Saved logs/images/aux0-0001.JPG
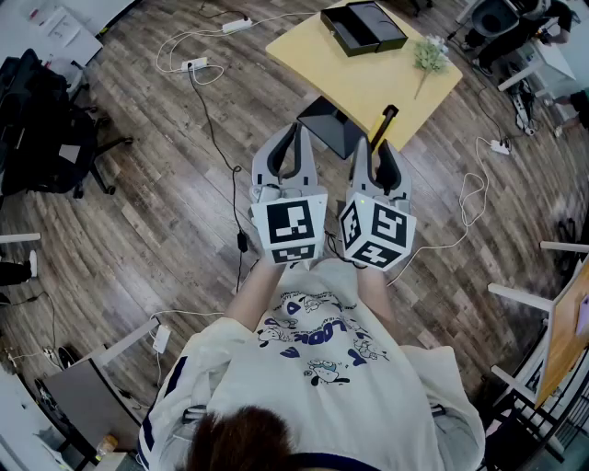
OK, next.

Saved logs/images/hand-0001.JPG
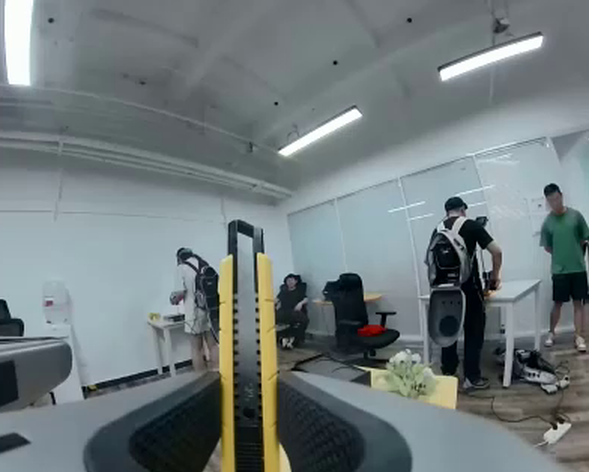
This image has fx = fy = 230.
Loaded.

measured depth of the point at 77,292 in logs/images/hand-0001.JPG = 1.7 meters
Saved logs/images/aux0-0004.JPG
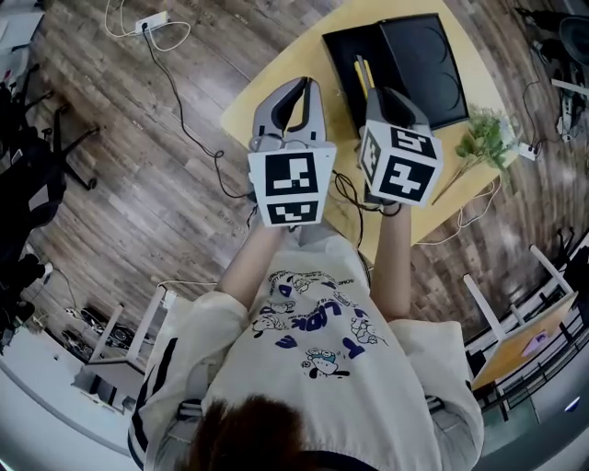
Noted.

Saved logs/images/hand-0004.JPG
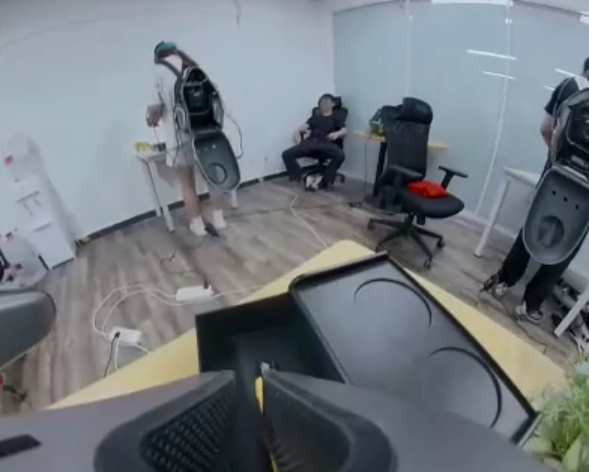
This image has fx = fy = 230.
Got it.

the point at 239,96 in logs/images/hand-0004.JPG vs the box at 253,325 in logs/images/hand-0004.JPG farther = the point at 239,96 in logs/images/hand-0004.JPG
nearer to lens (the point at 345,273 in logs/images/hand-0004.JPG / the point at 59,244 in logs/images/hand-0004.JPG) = the point at 345,273 in logs/images/hand-0004.JPG
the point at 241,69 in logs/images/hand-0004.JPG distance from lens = 2.3 meters
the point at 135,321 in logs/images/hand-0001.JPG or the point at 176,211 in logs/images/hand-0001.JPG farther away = the point at 176,211 in logs/images/hand-0001.JPG
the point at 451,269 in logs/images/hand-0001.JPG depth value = 1.7 meters
